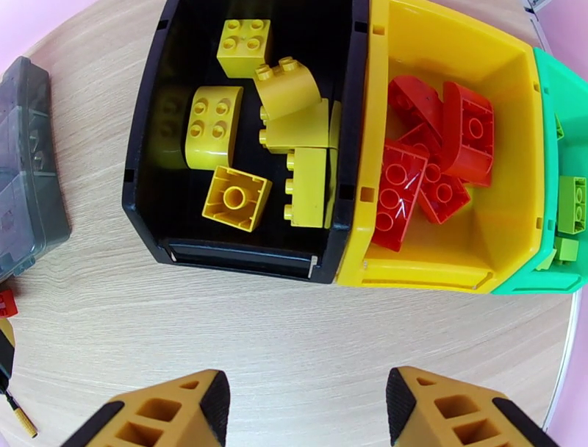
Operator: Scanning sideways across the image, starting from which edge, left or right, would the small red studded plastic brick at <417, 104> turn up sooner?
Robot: right
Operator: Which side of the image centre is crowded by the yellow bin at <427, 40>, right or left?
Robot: right
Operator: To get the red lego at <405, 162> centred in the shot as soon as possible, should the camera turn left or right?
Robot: right
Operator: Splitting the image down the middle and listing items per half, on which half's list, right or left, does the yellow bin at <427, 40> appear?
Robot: right
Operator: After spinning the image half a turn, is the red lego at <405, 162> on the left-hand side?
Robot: yes
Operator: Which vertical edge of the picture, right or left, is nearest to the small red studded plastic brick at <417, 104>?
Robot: right
